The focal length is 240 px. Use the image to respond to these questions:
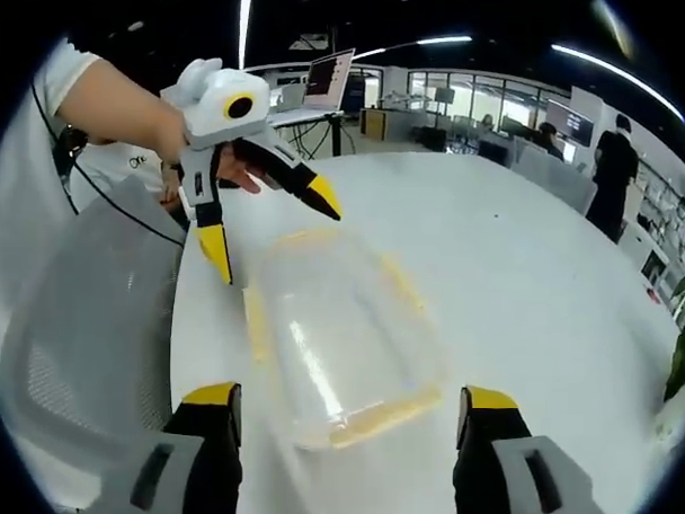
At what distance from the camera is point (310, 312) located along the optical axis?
0.792ft

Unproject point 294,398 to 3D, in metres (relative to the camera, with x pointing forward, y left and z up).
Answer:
(0.168, 0.040, -0.116)

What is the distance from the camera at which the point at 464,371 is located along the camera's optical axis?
18.1 cm

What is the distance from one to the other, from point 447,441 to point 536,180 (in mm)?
1209

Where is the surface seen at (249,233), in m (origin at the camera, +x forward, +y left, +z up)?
(0.365, 0.151, 0.039)

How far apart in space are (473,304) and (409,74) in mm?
6525

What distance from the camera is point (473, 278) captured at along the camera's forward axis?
27.9 centimetres

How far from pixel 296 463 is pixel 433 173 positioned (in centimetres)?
70.7

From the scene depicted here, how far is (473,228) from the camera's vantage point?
1.260 feet

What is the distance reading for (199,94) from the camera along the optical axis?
0.14m

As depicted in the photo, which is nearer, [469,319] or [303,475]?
[303,475]

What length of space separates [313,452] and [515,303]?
0.28 meters

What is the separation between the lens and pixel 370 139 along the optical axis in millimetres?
4620

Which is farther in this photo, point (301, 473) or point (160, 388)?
point (160, 388)

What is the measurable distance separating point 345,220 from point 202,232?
258 mm

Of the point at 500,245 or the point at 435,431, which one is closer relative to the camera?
the point at 435,431

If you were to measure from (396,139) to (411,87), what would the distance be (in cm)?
175.3

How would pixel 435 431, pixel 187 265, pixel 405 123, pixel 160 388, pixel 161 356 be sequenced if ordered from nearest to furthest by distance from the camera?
pixel 435 431
pixel 160 388
pixel 161 356
pixel 187 265
pixel 405 123

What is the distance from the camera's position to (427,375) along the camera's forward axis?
182 millimetres

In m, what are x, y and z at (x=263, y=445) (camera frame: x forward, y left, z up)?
(0.133, 0.063, -0.144)

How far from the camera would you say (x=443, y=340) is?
210 millimetres

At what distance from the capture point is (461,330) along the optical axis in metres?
0.22

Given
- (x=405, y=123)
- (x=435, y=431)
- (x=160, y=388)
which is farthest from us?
(x=405, y=123)
